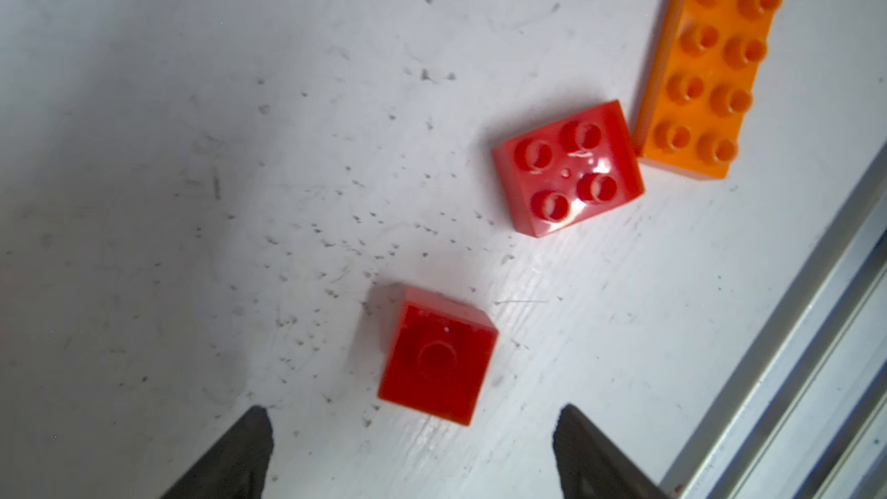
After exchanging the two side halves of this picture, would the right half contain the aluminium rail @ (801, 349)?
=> no
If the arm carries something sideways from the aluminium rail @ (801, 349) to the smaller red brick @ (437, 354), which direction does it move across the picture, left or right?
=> left
